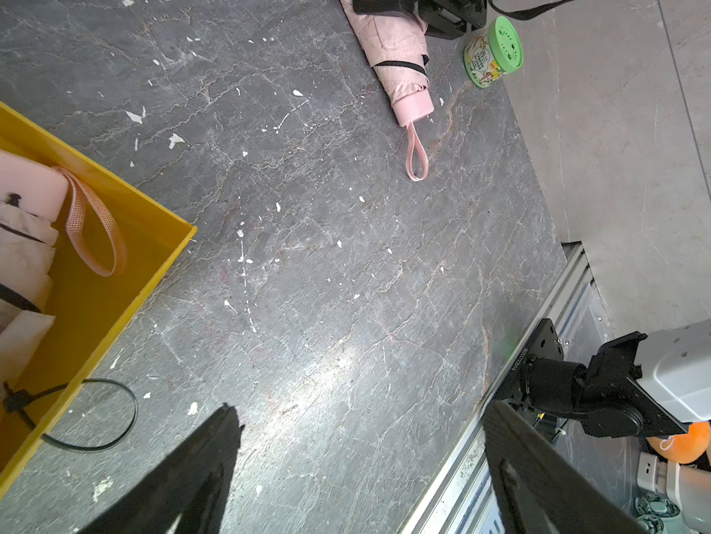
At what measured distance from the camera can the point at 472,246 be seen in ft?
1.250

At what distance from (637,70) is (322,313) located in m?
0.569

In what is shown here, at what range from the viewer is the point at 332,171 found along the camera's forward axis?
275 millimetres

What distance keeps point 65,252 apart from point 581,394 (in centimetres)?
45.8

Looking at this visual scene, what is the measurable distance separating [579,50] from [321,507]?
2.187ft

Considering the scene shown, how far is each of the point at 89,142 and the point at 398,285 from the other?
25.5 cm

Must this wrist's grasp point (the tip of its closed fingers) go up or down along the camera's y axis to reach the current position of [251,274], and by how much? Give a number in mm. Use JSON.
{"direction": "up", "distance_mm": 42}

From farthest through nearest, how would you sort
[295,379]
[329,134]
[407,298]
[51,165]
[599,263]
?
[599,263], [407,298], [329,134], [295,379], [51,165]

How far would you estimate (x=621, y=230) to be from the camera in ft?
1.714

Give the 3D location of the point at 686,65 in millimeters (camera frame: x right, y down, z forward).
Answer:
(454, -258, 388)

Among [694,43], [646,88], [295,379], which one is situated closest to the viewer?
[295,379]

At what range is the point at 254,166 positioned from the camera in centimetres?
23.5

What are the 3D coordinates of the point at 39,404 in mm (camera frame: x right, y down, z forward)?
(-143, 58, 141)

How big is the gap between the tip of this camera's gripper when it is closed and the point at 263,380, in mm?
149

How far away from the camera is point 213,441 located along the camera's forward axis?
83mm

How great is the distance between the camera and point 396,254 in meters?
0.309

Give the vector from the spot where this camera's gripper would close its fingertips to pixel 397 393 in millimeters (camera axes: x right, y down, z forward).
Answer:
(38, 67, 194)

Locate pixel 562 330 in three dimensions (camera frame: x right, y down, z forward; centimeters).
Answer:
(34.0, 9.8, 48.7)

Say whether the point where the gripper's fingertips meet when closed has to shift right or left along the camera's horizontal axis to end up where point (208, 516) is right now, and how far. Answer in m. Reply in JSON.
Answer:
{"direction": "left", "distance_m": 0.041}

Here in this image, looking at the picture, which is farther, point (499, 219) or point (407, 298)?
point (499, 219)

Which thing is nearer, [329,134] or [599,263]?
[329,134]

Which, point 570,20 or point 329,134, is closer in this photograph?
point 329,134

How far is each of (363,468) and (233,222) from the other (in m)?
0.220

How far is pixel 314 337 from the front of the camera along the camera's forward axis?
0.819ft

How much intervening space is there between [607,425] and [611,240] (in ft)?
1.232

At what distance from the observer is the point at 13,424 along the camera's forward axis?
14.7 cm

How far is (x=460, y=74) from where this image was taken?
407 mm
